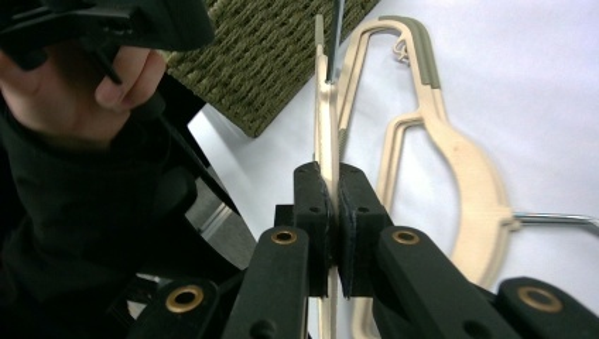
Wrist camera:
Question: Which is at less depth: the spot at (x=214, y=84) or the spot at (x=230, y=126)?
Answer: spot at (x=214, y=84)

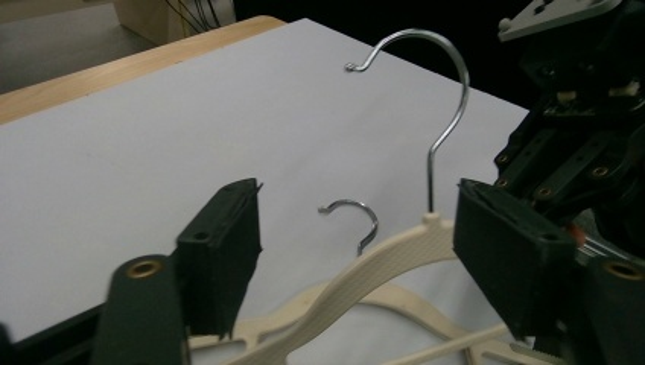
Question: Which is at less depth: the spot at (x=198, y=177) or the spot at (x=12, y=269)?
Answer: spot at (x=12, y=269)

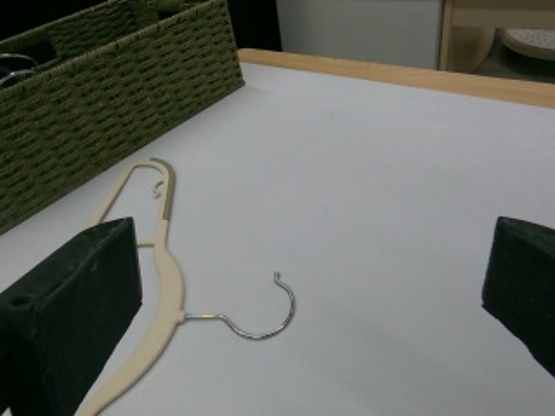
Question: Which is at less depth: the spot at (x=344, y=257) or the spot at (x=330, y=144)?
Answer: spot at (x=344, y=257)

